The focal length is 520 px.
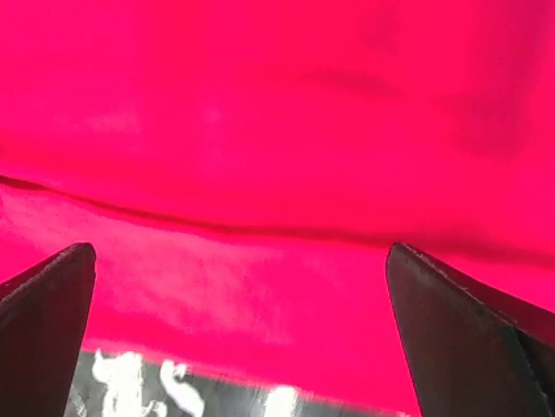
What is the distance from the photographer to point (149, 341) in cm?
26.3

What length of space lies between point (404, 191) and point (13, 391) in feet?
0.53

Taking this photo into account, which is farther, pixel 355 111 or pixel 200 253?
pixel 200 253

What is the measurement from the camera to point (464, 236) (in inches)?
8.67

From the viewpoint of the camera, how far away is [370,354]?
25.2 cm

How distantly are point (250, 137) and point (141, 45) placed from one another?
0.06m

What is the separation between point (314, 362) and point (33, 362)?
0.568 feet

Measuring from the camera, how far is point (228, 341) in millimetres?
259

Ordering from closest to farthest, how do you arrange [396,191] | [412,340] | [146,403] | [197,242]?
[412,340]
[396,191]
[197,242]
[146,403]

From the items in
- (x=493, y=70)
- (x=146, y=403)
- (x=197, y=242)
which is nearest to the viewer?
(x=493, y=70)

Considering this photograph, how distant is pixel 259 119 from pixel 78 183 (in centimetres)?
9.0

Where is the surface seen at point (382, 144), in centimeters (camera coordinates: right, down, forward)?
(4.2, -2.6, 20.9)

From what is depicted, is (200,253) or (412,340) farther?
(200,253)

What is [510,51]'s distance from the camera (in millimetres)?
189

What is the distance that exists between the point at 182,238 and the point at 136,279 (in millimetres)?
35

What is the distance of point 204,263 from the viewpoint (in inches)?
9.47

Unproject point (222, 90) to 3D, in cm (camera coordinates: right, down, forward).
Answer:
(-2.2, -4.8, 20.6)

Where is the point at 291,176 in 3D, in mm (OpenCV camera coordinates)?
(6, -13, 218)

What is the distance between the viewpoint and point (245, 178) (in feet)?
0.72

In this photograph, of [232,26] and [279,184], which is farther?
[279,184]

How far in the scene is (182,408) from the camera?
28.9 cm

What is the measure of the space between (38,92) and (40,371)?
0.15 meters

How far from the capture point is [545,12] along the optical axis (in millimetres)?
184
